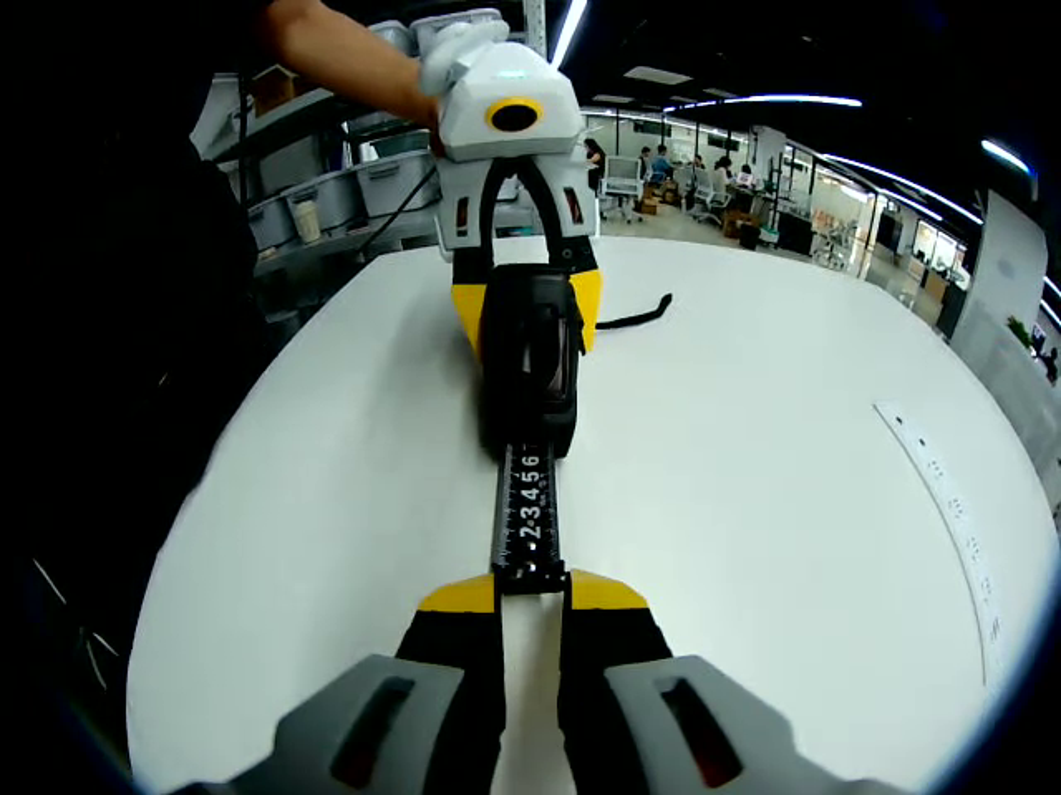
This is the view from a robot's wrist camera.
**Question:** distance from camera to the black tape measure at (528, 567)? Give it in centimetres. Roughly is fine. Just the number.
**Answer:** 12

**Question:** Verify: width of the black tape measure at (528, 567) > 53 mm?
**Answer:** No.

